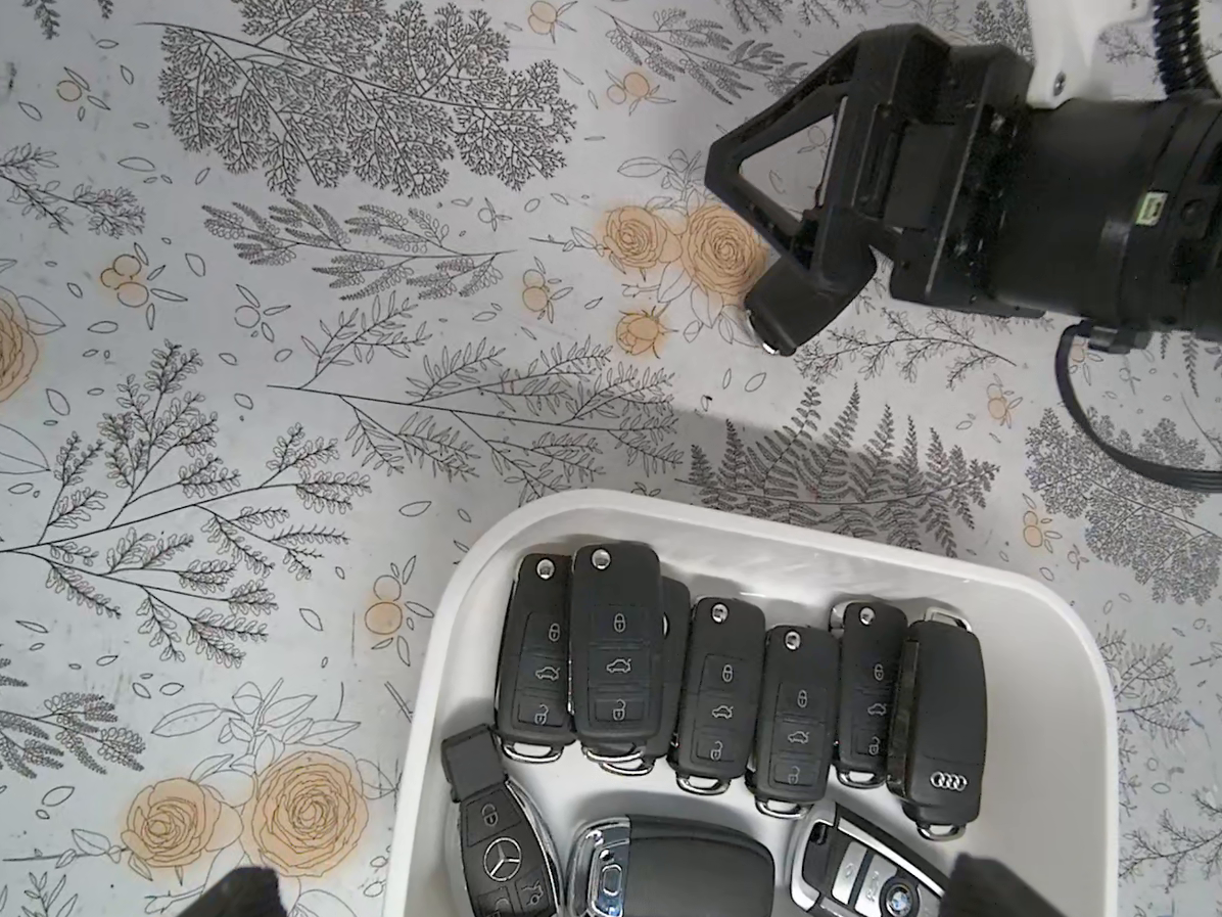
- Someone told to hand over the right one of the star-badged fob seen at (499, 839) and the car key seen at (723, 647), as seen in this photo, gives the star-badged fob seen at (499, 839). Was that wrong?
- yes
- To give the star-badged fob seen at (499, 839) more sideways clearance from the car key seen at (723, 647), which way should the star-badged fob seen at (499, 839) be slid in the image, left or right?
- left
